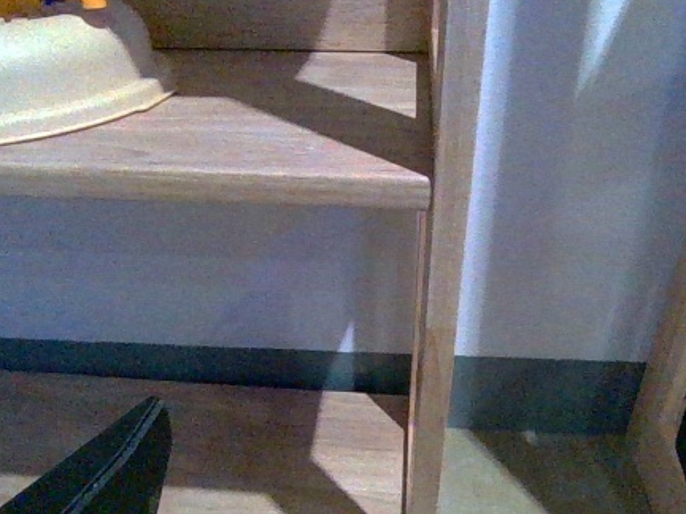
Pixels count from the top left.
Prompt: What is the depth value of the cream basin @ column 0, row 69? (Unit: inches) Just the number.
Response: 13.4

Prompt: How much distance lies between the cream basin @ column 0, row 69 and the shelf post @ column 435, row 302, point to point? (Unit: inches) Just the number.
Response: 10.2

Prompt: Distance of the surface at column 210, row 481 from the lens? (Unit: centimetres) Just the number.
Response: 62.0

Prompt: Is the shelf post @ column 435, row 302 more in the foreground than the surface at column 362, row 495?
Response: yes

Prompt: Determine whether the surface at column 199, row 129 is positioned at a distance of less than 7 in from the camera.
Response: no

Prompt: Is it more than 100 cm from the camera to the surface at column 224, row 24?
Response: no

